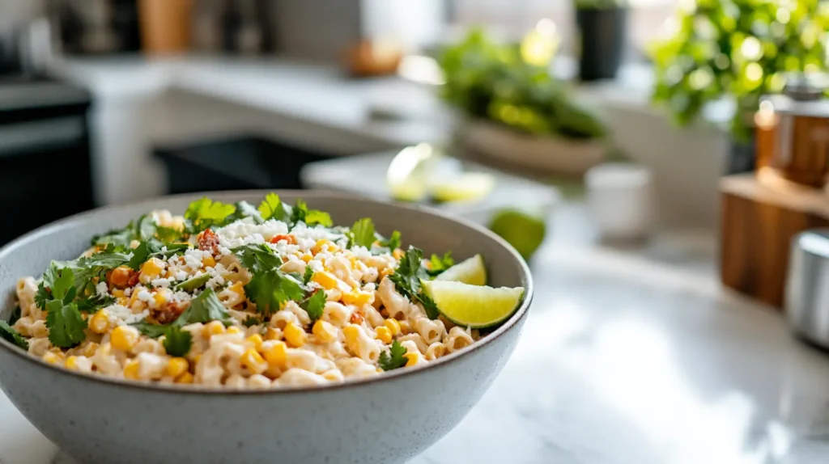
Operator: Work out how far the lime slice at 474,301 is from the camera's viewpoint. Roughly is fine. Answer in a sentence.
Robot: The camera sees the lime slice at 474,301 at a depth of 80 cm.
